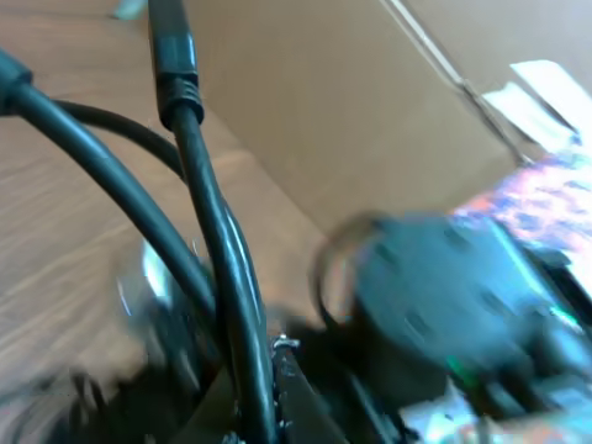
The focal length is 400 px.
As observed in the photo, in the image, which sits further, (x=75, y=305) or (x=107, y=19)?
(x=107, y=19)

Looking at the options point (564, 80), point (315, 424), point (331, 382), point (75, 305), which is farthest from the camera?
point (564, 80)

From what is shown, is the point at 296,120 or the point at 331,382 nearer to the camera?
the point at 331,382

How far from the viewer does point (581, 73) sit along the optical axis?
2.674 ft

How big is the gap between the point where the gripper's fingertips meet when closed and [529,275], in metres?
0.11

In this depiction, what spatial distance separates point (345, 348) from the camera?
0.18m

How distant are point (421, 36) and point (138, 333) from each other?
2.526 ft

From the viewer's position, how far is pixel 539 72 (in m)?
0.83

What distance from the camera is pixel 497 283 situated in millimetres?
146

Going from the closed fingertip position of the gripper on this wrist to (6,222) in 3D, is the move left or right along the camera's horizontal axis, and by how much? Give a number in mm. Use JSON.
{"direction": "left", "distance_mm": 298}

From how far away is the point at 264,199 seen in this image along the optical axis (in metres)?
0.89

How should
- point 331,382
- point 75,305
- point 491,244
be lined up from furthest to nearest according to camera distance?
point 75,305 → point 331,382 → point 491,244

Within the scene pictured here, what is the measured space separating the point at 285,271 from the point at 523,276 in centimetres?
63.7

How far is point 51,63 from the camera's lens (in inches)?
23.77

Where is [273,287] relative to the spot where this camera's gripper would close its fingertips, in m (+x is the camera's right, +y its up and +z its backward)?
(-0.034, -0.083, -0.613)

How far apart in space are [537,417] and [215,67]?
906 millimetres

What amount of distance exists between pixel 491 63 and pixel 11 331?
0.92 m

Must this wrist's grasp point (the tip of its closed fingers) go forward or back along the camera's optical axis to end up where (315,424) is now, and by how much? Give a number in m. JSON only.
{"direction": "back", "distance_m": 0.036}

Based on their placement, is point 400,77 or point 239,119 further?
point 239,119

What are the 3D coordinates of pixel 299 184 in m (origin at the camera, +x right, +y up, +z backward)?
(0.005, 0.092, -0.994)

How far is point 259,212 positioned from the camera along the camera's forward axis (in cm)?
83.3

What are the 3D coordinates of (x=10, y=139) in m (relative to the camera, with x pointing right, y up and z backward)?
(-0.349, 0.100, -0.462)

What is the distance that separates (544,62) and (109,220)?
0.85m

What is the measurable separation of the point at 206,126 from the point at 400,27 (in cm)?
45.5

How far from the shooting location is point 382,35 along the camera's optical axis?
33.18 inches

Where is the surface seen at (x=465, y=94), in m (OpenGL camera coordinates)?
(0.352, 0.266, -0.860)

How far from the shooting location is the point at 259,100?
0.93 metres
